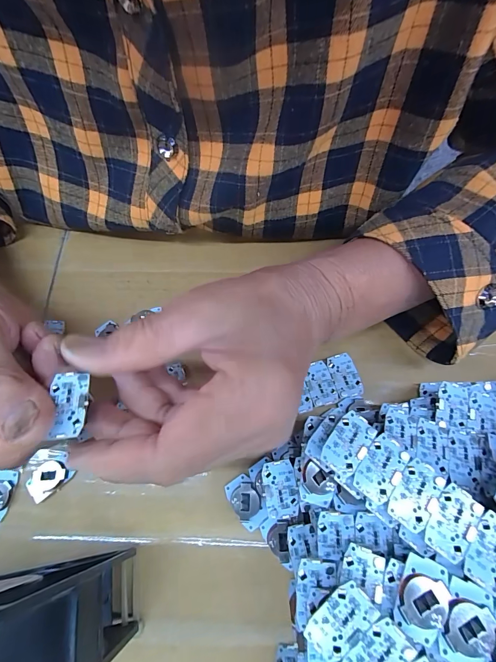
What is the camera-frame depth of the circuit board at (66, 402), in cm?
14.7
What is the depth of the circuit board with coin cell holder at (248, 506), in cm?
19.9
